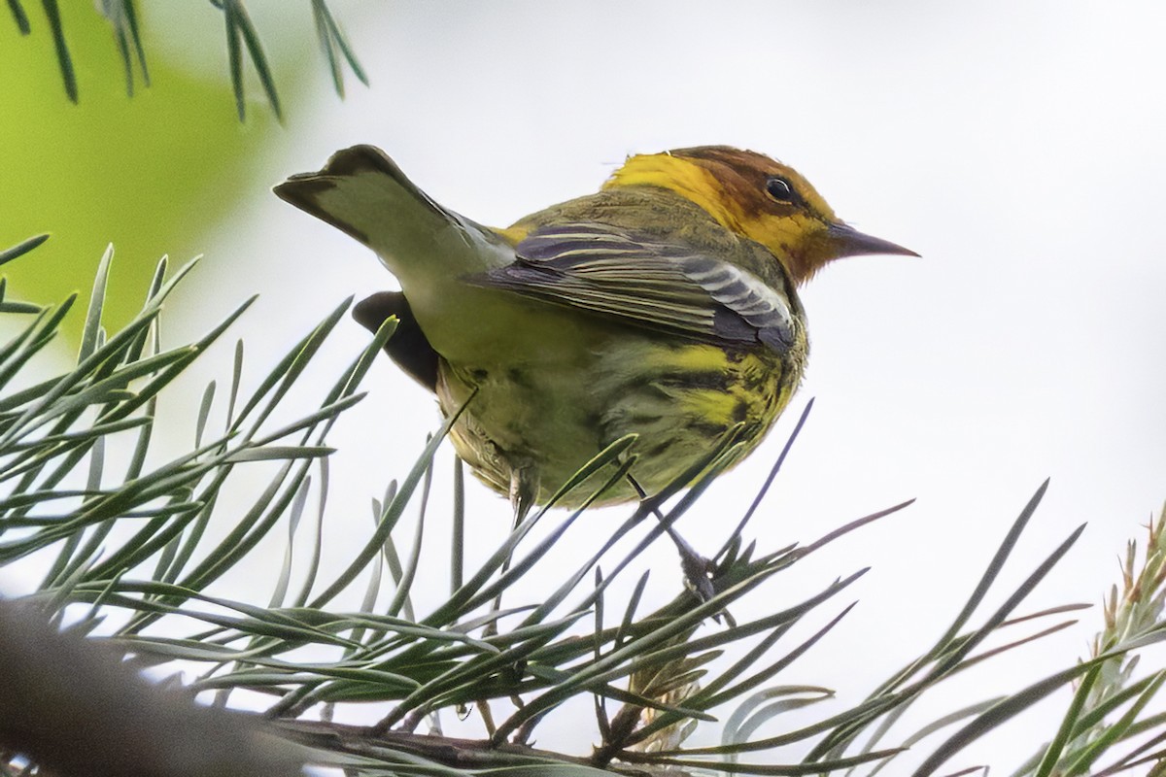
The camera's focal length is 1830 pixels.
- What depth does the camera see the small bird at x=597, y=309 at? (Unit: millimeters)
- 281 millimeters.
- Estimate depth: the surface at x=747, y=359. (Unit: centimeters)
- 30.6 centimeters.
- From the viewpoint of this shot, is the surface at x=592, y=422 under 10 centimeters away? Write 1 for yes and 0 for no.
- 0
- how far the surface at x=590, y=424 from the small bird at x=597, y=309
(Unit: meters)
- 0.018 meters.
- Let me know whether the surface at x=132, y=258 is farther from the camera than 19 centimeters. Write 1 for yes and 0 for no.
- 1
